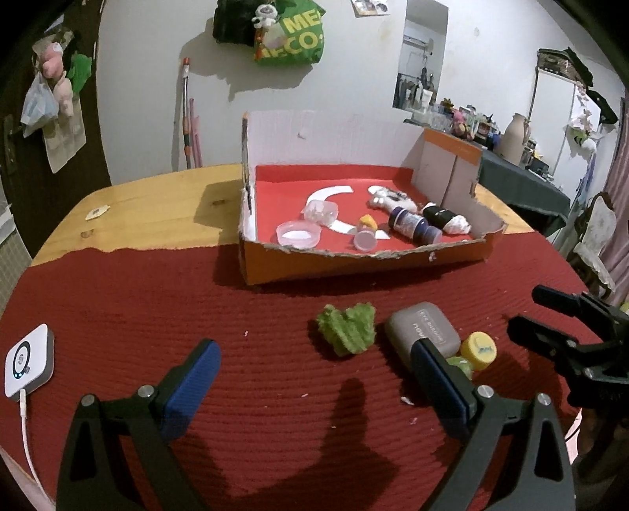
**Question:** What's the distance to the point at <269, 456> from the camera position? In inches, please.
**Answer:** 3.7 inches.

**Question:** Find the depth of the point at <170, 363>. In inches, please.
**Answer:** 4.8 inches.

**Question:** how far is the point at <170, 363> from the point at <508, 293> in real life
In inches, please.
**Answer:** 11.7 inches.

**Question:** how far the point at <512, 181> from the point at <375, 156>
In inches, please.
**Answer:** 34.1 inches.

